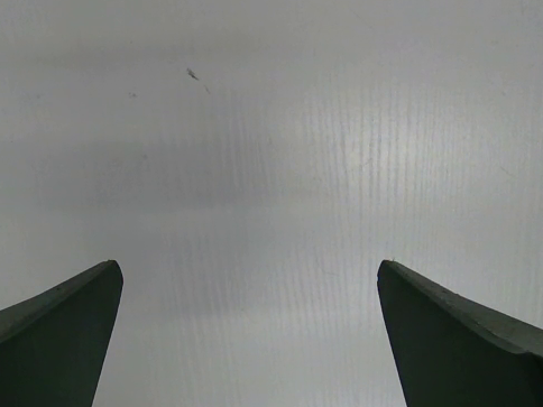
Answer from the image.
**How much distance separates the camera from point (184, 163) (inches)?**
9.3

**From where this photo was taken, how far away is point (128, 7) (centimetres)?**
22.3

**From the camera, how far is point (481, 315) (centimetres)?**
9.5

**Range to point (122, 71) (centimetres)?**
22.8

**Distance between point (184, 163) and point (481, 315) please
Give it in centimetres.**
17.7

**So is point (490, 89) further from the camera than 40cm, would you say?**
No

